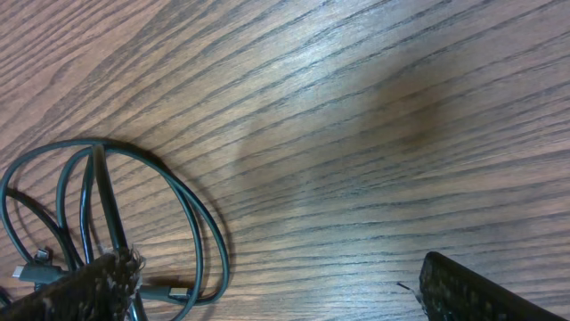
Prompt: Which of these two is further from the camera: point (202, 276), point (368, 244)?
A. point (368, 244) B. point (202, 276)
Response: B.

Prompt: Would you say point (144, 156) sits under 0.12 metres away from the camera?
A. Yes B. No
Response: B.

Prompt: Which is nearer to us in this shot, point (13, 182) or point (146, 67)?
A. point (146, 67) B. point (13, 182)
Response: A.

